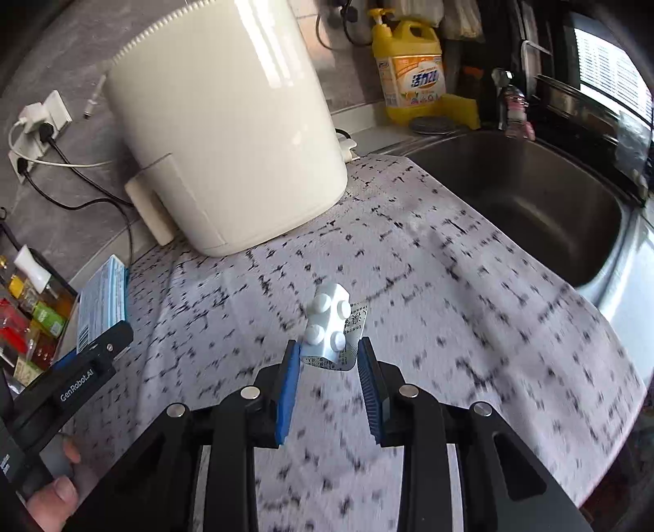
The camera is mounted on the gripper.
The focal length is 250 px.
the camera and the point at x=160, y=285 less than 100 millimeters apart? nope
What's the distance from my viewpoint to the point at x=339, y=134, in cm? Looks like 33.2 centimeters.
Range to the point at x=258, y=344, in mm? Somewhere near 188 millimeters.
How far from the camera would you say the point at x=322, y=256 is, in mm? The camera is 225 millimeters from the point at x=322, y=256.
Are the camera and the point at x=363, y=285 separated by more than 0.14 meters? yep
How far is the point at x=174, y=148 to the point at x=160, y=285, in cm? My estimate is 19.6 centimeters.
